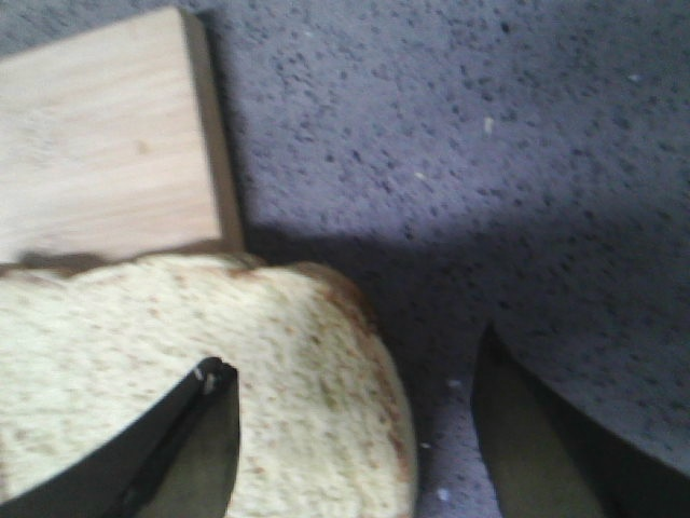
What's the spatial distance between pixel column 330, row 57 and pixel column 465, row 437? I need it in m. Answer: 0.133 m.
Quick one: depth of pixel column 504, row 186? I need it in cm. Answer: 16.7 cm.
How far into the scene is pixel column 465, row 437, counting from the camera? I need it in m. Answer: 0.172 m.
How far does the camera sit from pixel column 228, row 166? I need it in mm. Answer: 184 mm.
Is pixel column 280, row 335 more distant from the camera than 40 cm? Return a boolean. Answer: False
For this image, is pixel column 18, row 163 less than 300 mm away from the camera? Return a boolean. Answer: True
